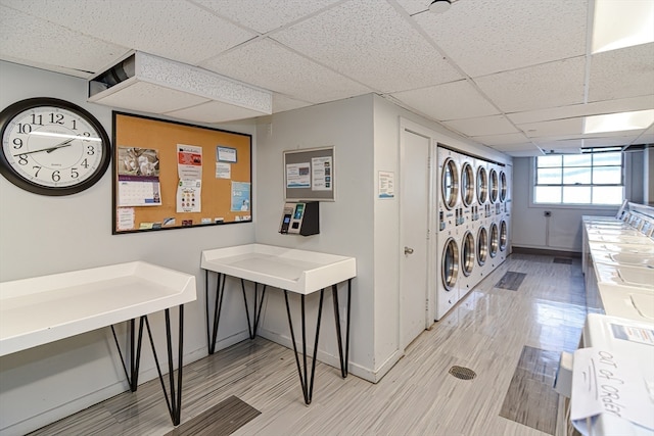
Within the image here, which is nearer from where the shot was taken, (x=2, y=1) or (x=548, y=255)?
(x=2, y=1)

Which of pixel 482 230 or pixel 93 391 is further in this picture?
pixel 482 230

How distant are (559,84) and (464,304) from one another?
9.54 feet

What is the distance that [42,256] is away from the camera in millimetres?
2070

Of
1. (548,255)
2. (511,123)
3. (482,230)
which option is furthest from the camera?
(548,255)

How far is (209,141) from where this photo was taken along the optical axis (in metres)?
2.97

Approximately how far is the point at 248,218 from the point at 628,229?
4.76m

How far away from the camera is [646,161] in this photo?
5699 mm

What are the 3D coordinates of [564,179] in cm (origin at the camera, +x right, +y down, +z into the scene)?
(516, -84, 724)

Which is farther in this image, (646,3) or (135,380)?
(135,380)

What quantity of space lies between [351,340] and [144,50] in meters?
2.42

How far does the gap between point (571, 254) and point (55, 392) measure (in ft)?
28.0

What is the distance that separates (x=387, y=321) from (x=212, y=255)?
1.63 meters

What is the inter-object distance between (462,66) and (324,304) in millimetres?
2053

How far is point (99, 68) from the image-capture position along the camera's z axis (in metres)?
2.01

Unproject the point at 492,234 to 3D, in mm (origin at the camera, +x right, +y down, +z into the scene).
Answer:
(2860, 283, 5777)

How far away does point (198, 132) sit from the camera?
287 cm

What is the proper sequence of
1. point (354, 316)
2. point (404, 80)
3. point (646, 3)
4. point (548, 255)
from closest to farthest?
point (646, 3)
point (404, 80)
point (354, 316)
point (548, 255)

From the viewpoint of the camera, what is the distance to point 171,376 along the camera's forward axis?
2.06 meters

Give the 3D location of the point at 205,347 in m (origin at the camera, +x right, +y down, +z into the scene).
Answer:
(-1.10, 1.17, 3.02)

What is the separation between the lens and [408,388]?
8.33 feet

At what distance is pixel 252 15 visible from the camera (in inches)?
54.6

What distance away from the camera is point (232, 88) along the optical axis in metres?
2.21
